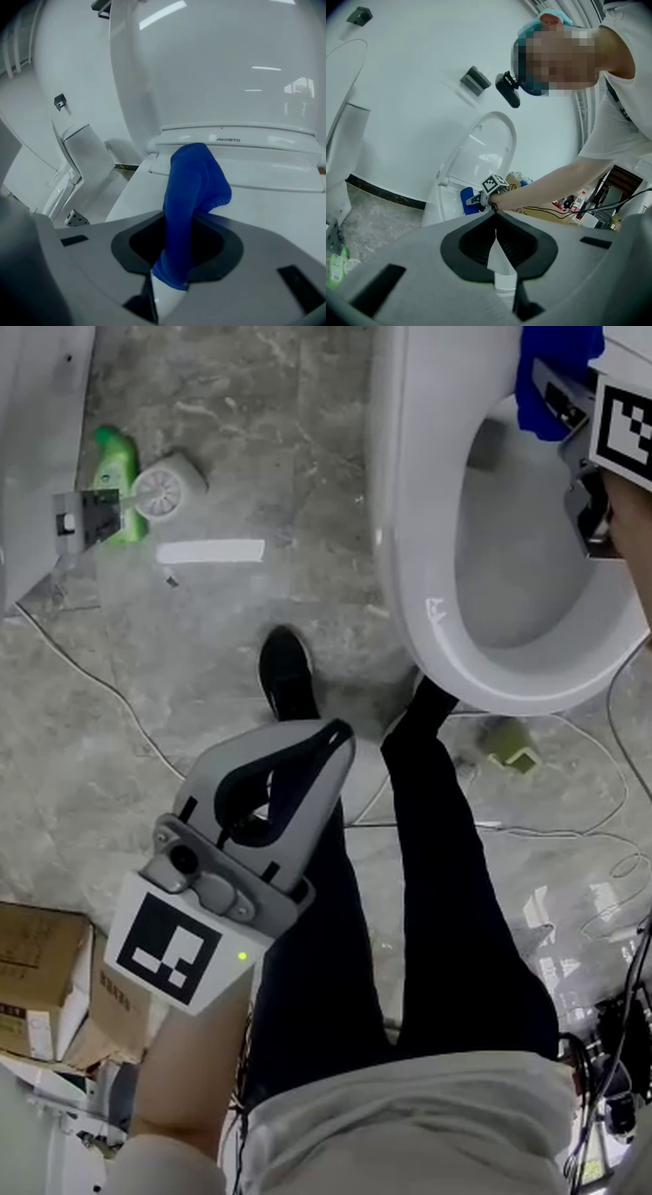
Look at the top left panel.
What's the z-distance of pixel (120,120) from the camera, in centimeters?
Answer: 57.1 centimeters.
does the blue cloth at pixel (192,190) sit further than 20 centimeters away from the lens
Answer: No.
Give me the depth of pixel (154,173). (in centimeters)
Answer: 17.7 centimeters.
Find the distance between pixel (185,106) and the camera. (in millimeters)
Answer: 154 millimeters.
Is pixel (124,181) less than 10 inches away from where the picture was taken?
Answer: No.
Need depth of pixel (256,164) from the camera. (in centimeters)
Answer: 9.9 centimeters.
